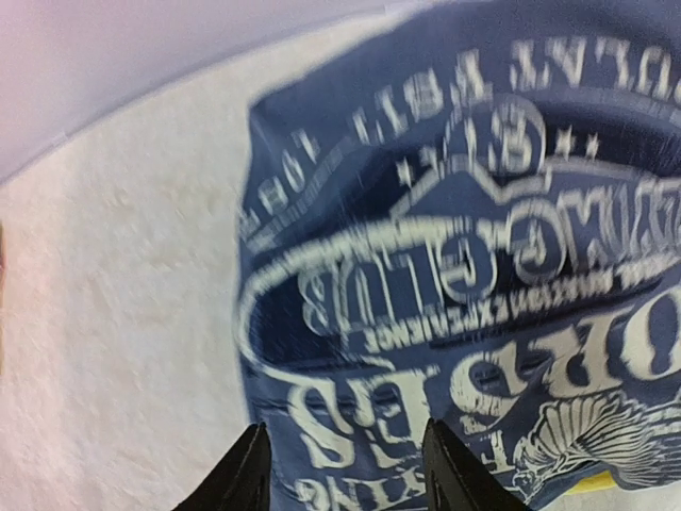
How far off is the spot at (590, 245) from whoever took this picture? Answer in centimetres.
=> Its depth is about 10.5 cm.
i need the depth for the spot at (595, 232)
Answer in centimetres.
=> Around 10.5 cm.
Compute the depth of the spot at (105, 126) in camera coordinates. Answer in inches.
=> It's about 14.1 in away.
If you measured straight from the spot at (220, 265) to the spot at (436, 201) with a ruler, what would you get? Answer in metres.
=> About 0.196 m, straight-line.
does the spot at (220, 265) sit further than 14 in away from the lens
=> Nope.
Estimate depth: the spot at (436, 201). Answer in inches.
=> It's about 4.7 in away.
